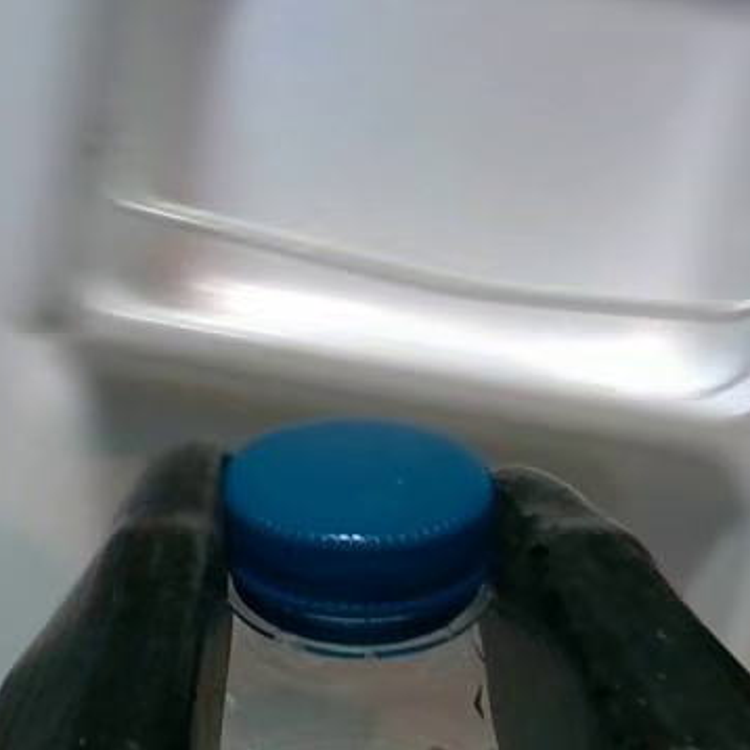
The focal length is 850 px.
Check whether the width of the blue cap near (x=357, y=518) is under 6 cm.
Yes
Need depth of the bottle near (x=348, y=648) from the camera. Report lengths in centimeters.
8.1 cm from the camera.
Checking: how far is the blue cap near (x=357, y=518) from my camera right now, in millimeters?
Roughly 80 mm from the viewpoint.
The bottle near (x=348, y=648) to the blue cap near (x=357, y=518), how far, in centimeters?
Looks like 1.3 cm.
